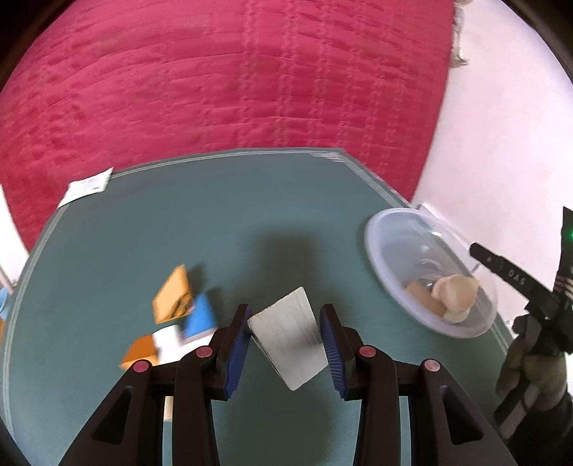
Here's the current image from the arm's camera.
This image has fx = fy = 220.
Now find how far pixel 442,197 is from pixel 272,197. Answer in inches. 32.6 in
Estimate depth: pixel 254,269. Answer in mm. 243 mm
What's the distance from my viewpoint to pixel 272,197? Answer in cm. 35.1 cm
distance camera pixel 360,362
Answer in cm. 7.3 cm
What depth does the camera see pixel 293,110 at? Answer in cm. 51.0 cm
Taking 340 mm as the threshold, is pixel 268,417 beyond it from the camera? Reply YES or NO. NO
